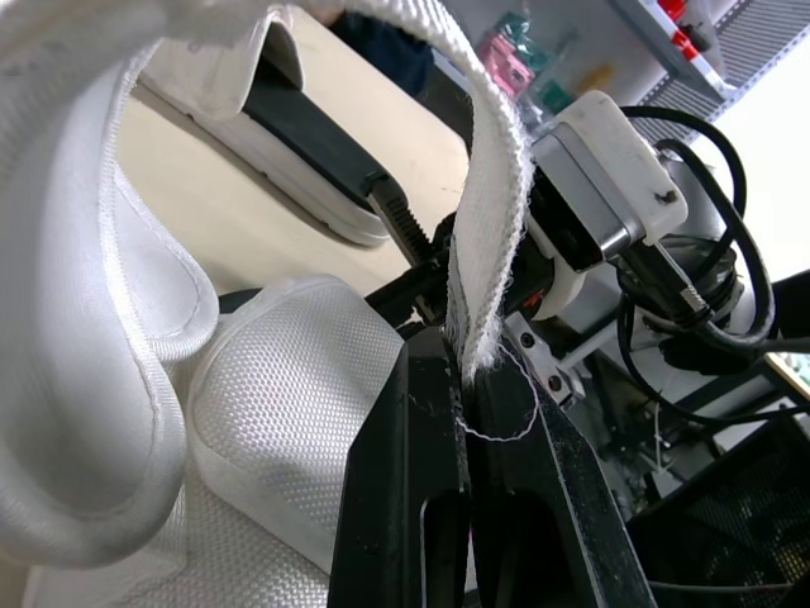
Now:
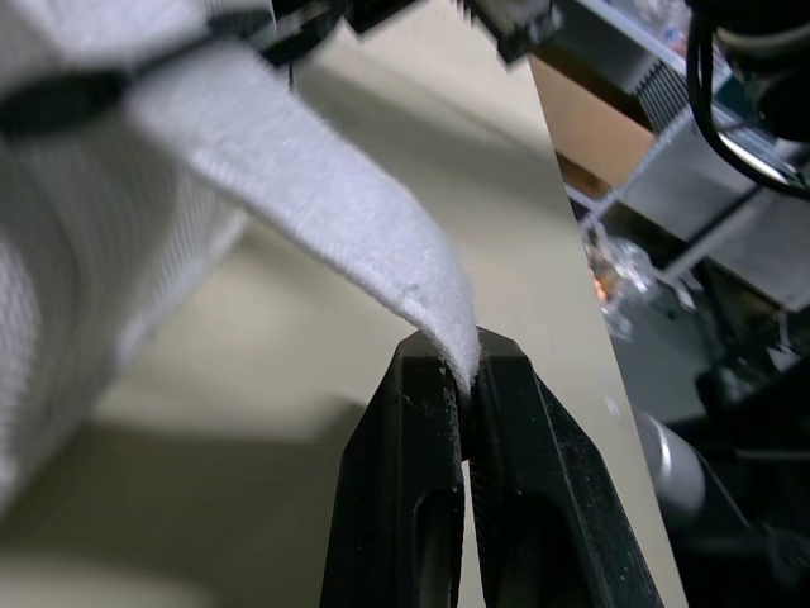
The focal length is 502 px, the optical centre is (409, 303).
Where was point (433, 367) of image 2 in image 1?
on the gripper
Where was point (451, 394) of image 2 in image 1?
on the gripper
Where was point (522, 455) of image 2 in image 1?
on the gripper
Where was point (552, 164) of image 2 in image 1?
hidden
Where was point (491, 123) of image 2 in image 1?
hidden
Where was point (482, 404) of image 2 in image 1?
on the gripper
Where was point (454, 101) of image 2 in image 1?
hidden
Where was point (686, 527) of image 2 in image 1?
out of view
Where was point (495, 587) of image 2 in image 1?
on the gripper
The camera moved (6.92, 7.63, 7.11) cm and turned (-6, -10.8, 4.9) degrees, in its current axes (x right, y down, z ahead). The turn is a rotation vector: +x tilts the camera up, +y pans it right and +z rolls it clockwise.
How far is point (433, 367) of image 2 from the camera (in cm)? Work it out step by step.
Match in image 1: it moves with the camera, so can't triangulate
Depth ≈ 7.1 cm
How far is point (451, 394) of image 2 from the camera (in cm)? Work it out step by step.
Match in image 1: it moves with the camera, so can't triangulate
Depth ≈ 6.8 cm
